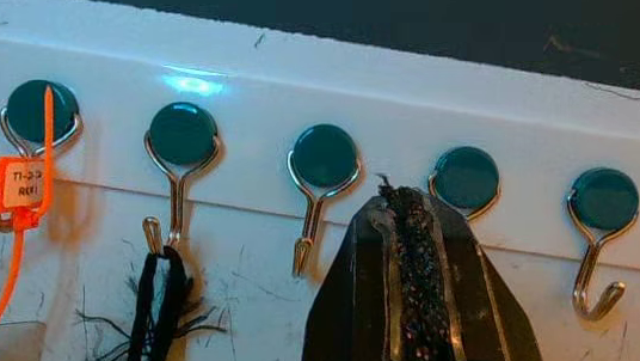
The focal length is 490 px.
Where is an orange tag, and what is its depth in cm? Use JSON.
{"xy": [19, 177], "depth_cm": 12.2}
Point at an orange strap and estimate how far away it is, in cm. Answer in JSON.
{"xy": [24, 216], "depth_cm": 12.3}
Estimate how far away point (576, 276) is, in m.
0.143
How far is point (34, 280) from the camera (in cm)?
13.9
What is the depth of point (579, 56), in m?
0.148
